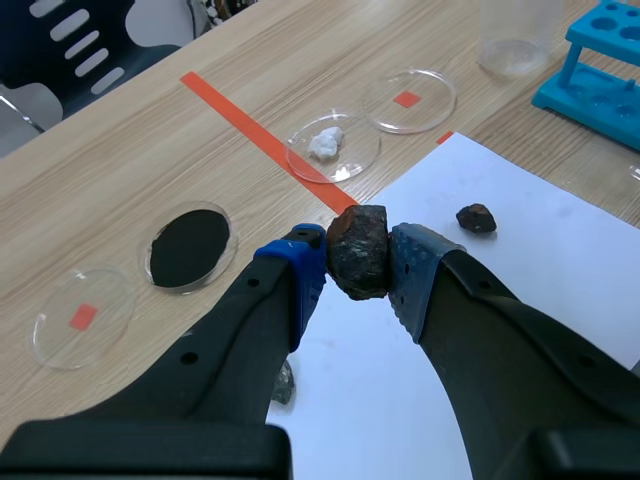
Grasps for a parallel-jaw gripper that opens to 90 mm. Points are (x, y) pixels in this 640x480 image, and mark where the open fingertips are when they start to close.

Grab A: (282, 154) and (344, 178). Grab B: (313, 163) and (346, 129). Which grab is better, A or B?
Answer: B

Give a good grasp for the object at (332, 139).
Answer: [[316, 128], [341, 168]]

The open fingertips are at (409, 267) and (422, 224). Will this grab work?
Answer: No

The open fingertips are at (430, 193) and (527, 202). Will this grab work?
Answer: No

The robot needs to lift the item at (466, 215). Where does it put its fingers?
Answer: [[469, 245], [479, 200]]

